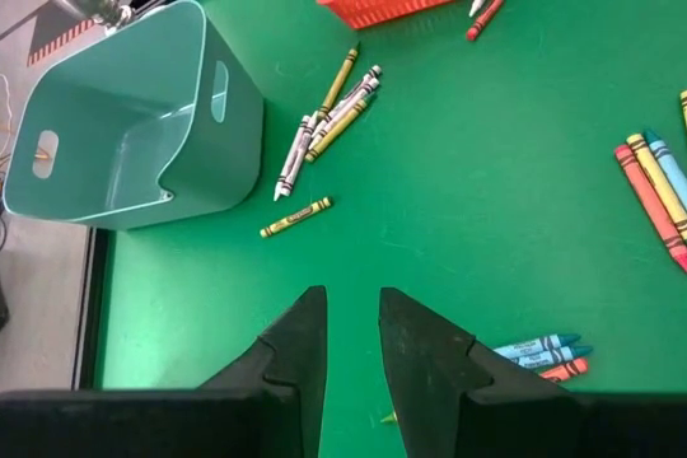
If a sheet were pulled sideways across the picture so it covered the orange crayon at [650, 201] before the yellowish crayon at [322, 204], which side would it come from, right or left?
right
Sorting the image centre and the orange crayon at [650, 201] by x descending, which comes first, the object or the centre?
the object
